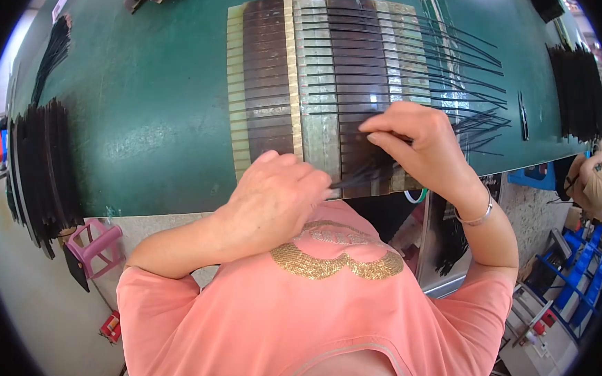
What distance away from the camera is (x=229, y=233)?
0.618ft

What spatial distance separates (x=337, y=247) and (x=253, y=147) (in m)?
0.150

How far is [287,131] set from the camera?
238 mm

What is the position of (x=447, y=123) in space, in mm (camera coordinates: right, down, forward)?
(131, -56, 151)

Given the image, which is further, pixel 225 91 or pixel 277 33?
pixel 225 91

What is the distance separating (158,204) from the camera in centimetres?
27.0

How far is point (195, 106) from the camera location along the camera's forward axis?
0.238 meters

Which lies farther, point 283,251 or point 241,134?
point 241,134

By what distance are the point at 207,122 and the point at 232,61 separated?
3.33 inches

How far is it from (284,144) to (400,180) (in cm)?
15.6

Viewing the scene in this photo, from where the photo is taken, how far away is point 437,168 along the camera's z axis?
0.161 m

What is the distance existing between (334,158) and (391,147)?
0.077 meters

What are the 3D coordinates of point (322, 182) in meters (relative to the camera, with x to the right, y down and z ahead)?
(0.020, -0.005, 0.199)

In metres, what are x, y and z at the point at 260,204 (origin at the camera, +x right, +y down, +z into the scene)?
(-0.035, 0.014, 0.182)

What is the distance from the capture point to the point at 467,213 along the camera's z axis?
0.174 m

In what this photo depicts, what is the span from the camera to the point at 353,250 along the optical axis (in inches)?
8.87

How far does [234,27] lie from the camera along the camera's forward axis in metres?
0.203

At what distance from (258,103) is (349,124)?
4.32 inches

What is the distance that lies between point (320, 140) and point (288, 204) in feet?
0.340

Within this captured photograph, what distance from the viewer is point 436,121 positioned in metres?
0.146

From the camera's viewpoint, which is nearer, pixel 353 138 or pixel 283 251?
pixel 283 251
